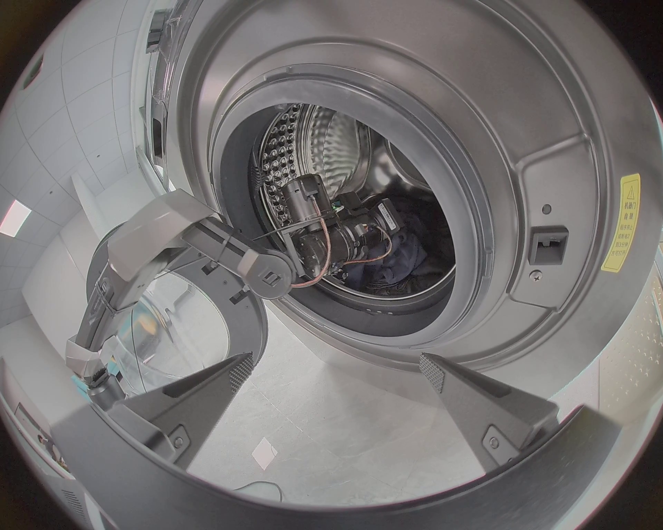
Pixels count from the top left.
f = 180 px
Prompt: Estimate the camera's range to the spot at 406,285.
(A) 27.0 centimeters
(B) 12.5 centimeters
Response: (A) 27.0 centimeters

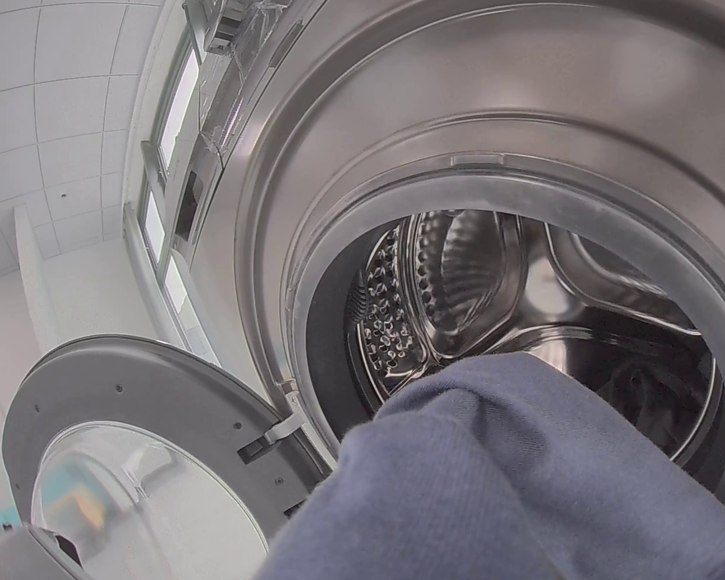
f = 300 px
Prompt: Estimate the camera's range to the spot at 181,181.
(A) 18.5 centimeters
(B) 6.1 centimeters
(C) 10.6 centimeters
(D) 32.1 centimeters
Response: (D) 32.1 centimeters

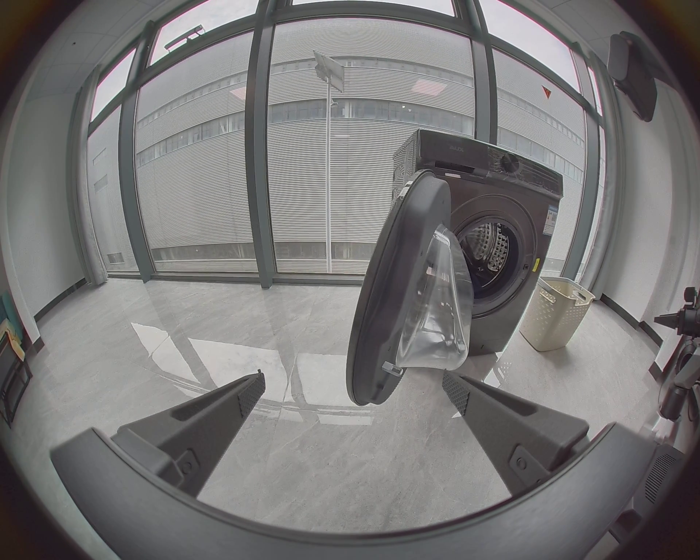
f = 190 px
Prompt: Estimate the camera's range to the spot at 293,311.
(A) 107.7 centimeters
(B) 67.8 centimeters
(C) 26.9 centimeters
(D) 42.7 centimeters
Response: (A) 107.7 centimeters

